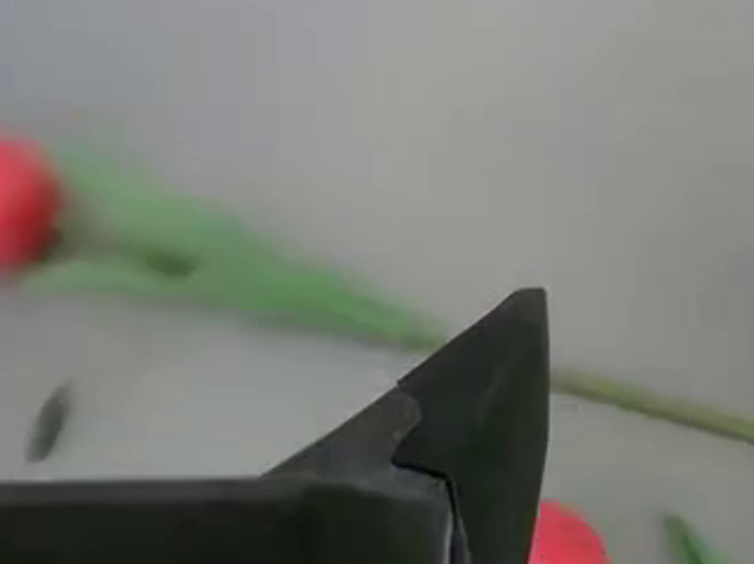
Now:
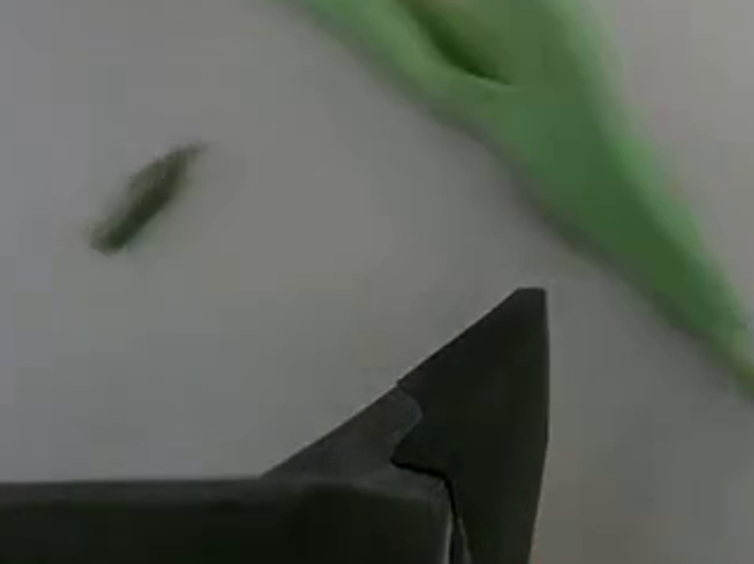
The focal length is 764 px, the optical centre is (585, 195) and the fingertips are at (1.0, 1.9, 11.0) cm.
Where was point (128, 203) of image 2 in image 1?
[40, 433]
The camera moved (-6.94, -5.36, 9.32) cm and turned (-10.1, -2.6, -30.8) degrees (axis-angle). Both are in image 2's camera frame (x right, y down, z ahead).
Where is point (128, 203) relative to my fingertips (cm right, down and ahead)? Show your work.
Match in image 1: (40, 433)
Lens distortion: small
With the camera's turn undone = (40, 433) rotated by (10.1, 2.6, 30.8) degrees = (84, 5)
Disparity in y = 5 - 203 = -198 px
Pixels from centre = 5 - 195 = -190 px
Depth = (focal length · move down - pixels from centre · move ahead) / disparity = (764 · (-5.36) - (-190) · 9.32) / (-198) = (-4095.04 - (-1770.8)) / (-198) = -2324.24 / (-198) = 11.7 cm
Right of the camera = (x - centre x) · depth / focal length = (128 - 585) · 11.7 / 764 = -7.0 cm
Down from the camera = (y - centre y) · depth / focal length = (203 - 195) · 11.7 / 764 = 0.1 cm
From the fingertips = (right, down, depth) - fingertips = (-7.0, 0.1, 11.7) - (1.0, 1.9, 11.0) = (-8.0, -1.8, 0.7) cm
If I closed now, would that point be between the fingertips? no
